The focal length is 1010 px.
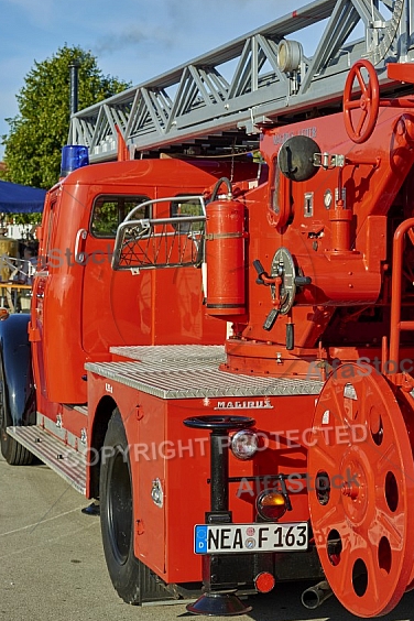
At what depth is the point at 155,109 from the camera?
33.5 ft

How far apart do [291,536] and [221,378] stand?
3.24 feet

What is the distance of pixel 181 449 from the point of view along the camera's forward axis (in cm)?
453

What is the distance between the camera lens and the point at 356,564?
14.1 ft

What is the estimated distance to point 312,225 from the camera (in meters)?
4.88

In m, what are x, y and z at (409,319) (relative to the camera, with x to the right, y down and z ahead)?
(0.99, 0.05, 4.94)

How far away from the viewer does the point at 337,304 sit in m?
4.53

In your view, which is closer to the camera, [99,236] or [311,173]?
[311,173]

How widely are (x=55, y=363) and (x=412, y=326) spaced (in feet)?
12.2

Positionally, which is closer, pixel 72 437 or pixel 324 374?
pixel 324 374

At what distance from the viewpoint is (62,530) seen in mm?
6859

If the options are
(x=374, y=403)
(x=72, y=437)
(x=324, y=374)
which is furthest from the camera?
(x=72, y=437)

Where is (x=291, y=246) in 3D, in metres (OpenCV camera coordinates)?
(0.42, -0.32, 5.03)

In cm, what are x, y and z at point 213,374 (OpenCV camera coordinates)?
(3, 34, 535)

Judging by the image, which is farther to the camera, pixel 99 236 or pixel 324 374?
pixel 99 236

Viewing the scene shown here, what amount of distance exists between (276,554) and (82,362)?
126 inches

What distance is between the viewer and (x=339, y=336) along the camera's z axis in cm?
509

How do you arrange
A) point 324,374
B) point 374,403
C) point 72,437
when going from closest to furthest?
1. point 374,403
2. point 324,374
3. point 72,437

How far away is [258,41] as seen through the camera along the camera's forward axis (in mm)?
7294

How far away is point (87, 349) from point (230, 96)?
2.30m

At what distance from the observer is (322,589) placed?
14.7 feet

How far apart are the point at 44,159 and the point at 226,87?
2601cm

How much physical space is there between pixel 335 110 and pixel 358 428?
256cm
